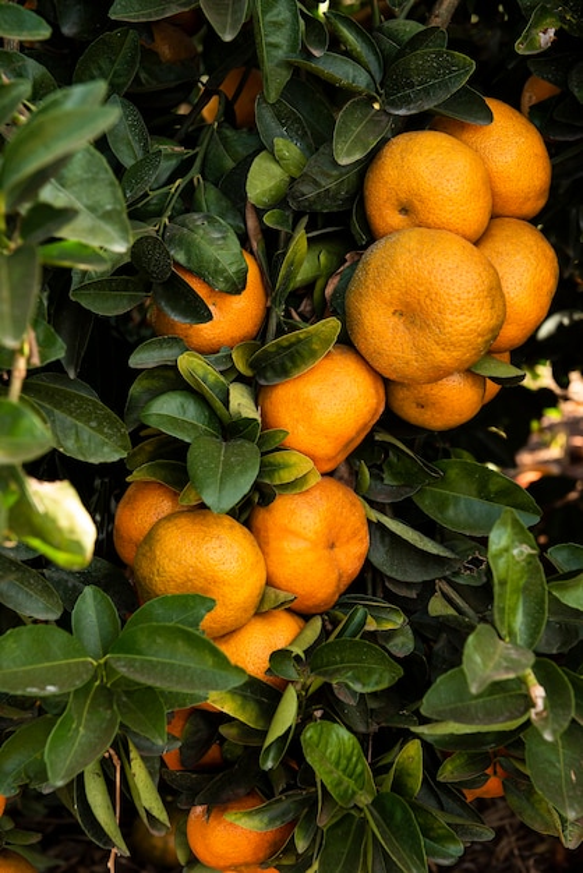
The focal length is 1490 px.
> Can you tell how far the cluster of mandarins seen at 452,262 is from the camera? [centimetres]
Roughly 70.8 centimetres from the viewpoint.
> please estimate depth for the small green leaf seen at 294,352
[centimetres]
Roughly 73.0 centimetres from the viewpoint.
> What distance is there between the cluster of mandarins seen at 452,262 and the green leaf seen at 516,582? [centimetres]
Estimated: 15.5 centimetres.
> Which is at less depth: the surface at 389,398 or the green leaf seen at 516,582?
Closer: the green leaf seen at 516,582
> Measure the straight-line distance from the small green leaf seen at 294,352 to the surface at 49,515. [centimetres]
It's about 20.0 centimetres.
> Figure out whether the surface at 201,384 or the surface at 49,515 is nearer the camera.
The surface at 49,515 is closer.
